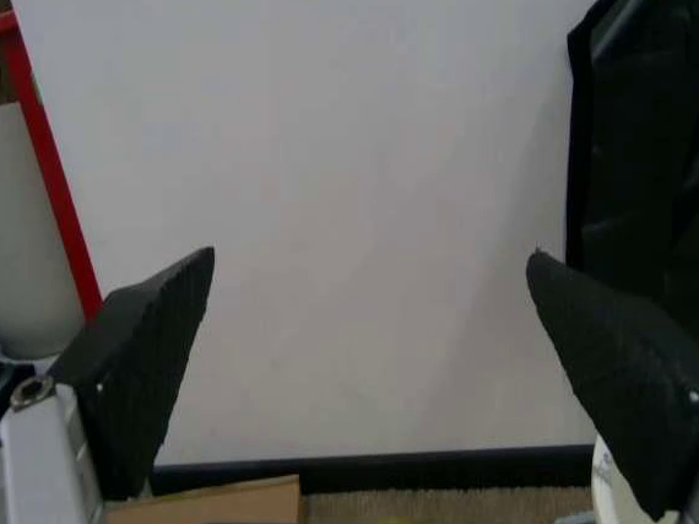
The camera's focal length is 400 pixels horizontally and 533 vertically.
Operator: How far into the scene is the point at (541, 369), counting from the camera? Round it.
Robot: Roughly 54cm
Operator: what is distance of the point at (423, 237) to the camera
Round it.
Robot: Roughly 50cm
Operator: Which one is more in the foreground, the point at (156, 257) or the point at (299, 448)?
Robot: The point at (156, 257)
